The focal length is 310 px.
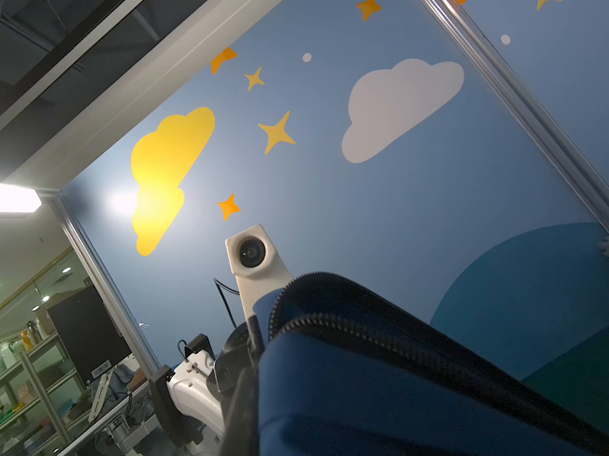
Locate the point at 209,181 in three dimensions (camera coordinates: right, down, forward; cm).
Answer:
(-24.6, -11.4, 76.3)

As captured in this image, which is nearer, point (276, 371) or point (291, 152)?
point (276, 371)

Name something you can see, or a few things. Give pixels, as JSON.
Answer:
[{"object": "jacket", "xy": [408, 419]}]

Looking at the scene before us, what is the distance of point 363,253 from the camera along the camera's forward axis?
2.513ft

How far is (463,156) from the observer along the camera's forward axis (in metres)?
0.76

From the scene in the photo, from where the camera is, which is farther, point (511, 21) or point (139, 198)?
point (139, 198)

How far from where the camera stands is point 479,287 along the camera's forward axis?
2.500 ft

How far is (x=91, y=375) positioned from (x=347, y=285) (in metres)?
1.02

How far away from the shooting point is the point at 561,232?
0.76 meters

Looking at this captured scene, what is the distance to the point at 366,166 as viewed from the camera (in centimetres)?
76.1

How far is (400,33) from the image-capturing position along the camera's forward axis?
2.457ft

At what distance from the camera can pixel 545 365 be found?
719mm

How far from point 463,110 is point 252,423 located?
0.83 meters

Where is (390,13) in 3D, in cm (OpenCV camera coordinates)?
(19.9, -47.9, 74.8)

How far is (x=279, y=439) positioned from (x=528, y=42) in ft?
2.67

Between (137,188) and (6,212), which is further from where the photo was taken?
(137,188)

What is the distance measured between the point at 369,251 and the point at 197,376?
0.47 metres

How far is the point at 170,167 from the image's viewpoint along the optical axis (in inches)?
30.01
